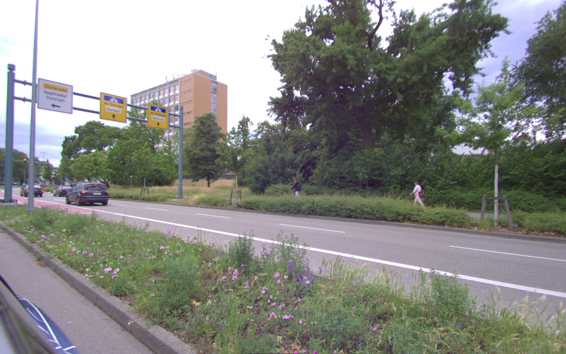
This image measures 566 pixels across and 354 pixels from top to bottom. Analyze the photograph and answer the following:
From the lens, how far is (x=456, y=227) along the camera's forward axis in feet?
34.4

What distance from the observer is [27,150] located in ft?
40.8

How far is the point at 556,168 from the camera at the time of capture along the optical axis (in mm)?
13877

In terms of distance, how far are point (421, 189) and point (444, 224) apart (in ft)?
18.6

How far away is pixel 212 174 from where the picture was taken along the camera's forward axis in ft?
135

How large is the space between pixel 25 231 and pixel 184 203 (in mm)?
14139

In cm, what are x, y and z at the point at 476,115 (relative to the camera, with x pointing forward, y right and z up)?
(1059, 714, 212)

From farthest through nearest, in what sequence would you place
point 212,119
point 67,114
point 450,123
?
point 212,119 → point 450,123 → point 67,114

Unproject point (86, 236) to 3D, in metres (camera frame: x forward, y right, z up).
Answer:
(6.95, -4.54, -1.39)

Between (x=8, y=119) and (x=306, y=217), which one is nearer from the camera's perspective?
(x=306, y=217)

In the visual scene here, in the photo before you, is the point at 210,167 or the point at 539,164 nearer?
the point at 539,164

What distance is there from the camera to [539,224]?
9323 millimetres

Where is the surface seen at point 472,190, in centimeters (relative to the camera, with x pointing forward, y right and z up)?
(1622, 1071, -79)

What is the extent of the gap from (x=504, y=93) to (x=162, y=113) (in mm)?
21362

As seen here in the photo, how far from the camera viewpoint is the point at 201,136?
4337 cm

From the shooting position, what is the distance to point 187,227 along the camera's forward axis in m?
10.3

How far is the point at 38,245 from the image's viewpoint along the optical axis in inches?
252

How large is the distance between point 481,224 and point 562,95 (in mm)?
8147

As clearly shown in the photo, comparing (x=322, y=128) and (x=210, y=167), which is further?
(x=210, y=167)

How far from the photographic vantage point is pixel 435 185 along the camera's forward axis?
17.3 m

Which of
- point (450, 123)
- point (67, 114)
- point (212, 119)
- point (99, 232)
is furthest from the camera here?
point (212, 119)

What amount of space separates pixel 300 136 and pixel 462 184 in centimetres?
2147

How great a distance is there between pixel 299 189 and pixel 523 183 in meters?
12.5
